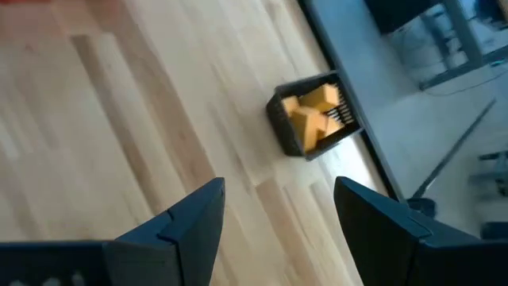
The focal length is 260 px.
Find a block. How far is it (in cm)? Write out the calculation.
Pixel: (321, 98)
Edge pixels: (315, 89), (326, 111)
Size in the image = √((326 - 315)² + (111 - 89)²) = 25 px
True size ≈ 3.9 cm
Depth = focal length × true size / size in the image = 260 × 3.9 / 25 = 40.6 cm
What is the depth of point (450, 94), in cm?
325.5
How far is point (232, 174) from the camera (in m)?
0.349
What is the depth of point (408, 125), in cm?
251.2
